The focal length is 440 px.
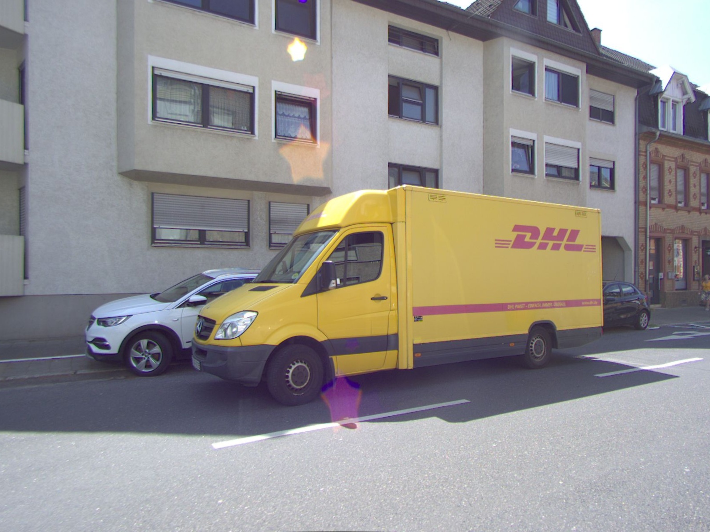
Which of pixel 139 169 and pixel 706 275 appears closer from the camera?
pixel 139 169

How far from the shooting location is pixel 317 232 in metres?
5.77

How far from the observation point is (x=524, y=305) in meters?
7.10

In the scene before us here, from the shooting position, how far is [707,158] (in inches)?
915

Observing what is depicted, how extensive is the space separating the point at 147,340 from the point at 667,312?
19.2 metres

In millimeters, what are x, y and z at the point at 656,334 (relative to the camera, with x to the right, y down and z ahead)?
(7581, 1665, 11246)

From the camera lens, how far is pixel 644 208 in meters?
20.5

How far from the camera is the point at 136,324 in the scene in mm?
6665

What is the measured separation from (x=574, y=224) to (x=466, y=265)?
2.68 m

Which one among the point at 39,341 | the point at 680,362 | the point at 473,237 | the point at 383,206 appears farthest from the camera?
the point at 39,341

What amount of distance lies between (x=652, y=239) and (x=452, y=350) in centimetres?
1996

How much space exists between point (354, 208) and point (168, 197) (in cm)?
701

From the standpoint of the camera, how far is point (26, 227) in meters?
9.39

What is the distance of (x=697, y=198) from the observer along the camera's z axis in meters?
23.4

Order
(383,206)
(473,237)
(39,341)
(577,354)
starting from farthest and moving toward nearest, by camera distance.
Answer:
1. (39,341)
2. (577,354)
3. (473,237)
4. (383,206)

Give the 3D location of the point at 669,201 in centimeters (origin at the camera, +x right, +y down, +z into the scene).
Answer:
(1508, -300, 2151)

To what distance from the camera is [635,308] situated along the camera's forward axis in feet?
44.7

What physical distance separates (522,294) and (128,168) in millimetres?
8757

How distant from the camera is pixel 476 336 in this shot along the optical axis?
6.51 meters

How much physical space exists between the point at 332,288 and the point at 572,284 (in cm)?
473

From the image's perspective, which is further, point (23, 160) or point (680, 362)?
point (23, 160)

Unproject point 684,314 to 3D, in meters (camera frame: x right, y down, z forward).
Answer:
(12.93, 1.82, 17.58)

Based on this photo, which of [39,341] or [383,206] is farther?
[39,341]
